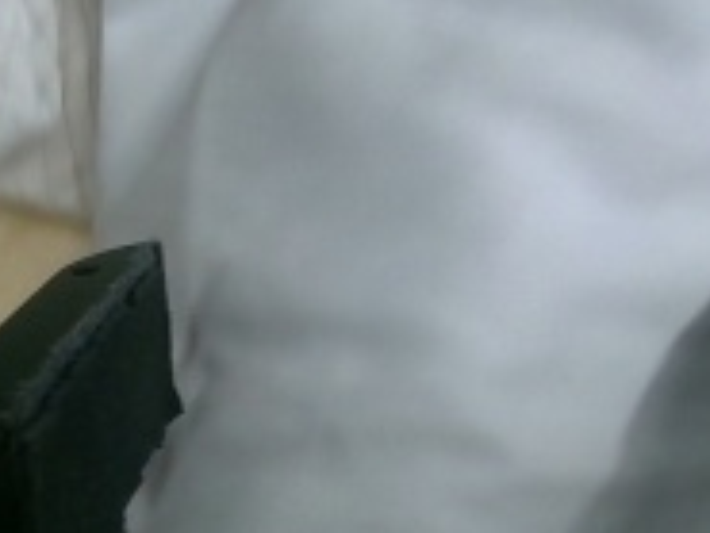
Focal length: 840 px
- What is the Euclidean distance between pixel 151,285 and the white garment seen at 489,224? Use a full sentence.
- Between pixel 151,285 and the white garment seen at 489,224, the distance is 3.6 centimeters.
- What is the Euclidean distance between pixel 485,423 and pixel 124,462? Use a full sentence.
- Between pixel 485,423 and pixel 124,462, the distance is 3.6 centimeters.
- What is the Euclidean distance between pixel 700,324 and pixel 51,354? Use a full sentence.
- Between pixel 700,324 and pixel 51,354, the distance is 6.9 centimeters.
- What is the Euclidean distance between pixel 51,201 and pixel 21,116? Use a full sentence.
- Between pixel 51,201 and pixel 21,116, the distance is 1.8 centimeters.
- How far does pixel 21,116 lie from the point of view of this shot? Use a full sentence.
- As far as I can tell, pixel 21,116 is 17.0 centimeters from the camera.
- the depth at the white garment seen at 489,224? Use a full sentence.
- The distance between the lens and the white garment seen at 489,224 is 8.8 centimeters.
- What is the distance between the camera and pixel 51,354? Use a full sentence.
- Pixel 51,354 appears at a camera distance of 7.1 centimeters.
